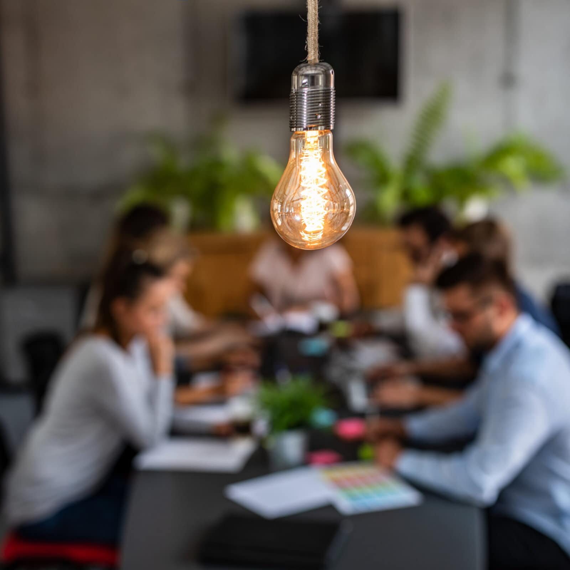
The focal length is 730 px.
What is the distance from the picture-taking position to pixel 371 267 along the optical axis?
597cm

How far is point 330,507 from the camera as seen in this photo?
213 cm

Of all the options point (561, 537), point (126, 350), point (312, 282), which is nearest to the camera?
point (561, 537)

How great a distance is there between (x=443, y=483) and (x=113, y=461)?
52.1 inches

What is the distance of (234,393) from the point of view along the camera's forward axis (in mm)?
3094

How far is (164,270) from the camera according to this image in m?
2.87

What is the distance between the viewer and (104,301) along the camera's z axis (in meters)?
2.77

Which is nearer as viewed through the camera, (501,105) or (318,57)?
(318,57)

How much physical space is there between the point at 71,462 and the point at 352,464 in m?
1.02

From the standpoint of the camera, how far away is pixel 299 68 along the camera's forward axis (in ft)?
3.74

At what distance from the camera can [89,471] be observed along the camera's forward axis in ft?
8.75

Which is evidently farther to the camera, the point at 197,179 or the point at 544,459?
the point at 197,179

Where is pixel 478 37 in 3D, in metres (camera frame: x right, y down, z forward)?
(1.66, -2.12, 6.27)

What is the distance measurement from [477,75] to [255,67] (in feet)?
6.31

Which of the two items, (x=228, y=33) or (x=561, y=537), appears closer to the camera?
(x=561, y=537)

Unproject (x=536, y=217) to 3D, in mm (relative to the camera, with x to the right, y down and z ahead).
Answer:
(2216, -598, 6438)

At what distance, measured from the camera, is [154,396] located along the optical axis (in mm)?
2844

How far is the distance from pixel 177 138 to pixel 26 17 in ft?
5.37

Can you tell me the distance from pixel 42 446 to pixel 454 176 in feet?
14.2

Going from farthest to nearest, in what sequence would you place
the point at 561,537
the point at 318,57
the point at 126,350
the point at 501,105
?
the point at 501,105 > the point at 126,350 > the point at 561,537 > the point at 318,57

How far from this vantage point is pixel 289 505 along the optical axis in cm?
214

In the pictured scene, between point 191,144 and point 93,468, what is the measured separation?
4.33 metres

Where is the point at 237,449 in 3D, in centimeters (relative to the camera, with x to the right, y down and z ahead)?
(-17, 57, 254)
